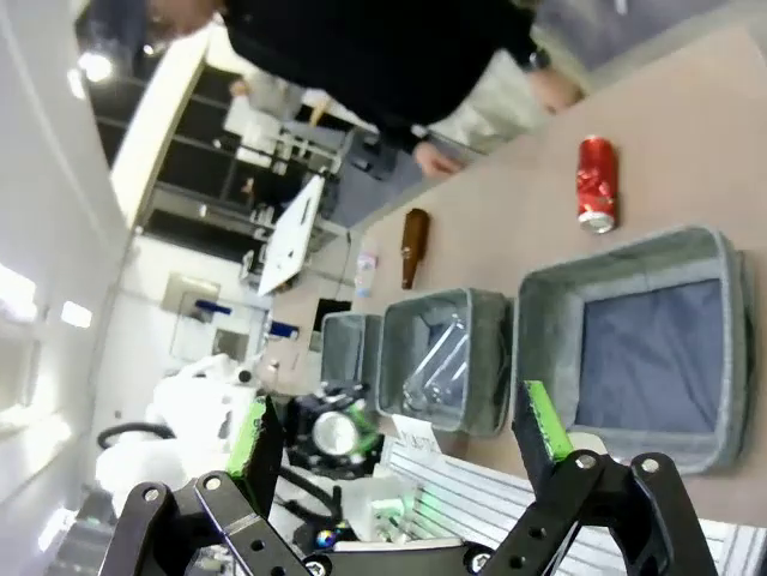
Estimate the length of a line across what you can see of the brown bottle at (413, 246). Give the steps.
Actual span ≈ 18.6 cm
Edge pixels: (408, 288), (418, 209)
Span in the image = sqrt((418 - 408)^2 + (288 - 209)^2) = 80 px
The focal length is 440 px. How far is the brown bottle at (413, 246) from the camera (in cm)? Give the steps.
Depth = focal length * actual span / span in the image = 440 * 18.6 / 80 = 102.3 cm
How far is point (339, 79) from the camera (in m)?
0.78
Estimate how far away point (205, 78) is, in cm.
489.8
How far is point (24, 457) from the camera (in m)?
2.27
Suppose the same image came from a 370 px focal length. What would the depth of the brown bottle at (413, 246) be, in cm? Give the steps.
Depth = focal length * actual span / span in the image = 370 * 18.6 / 80 = 86.0 cm
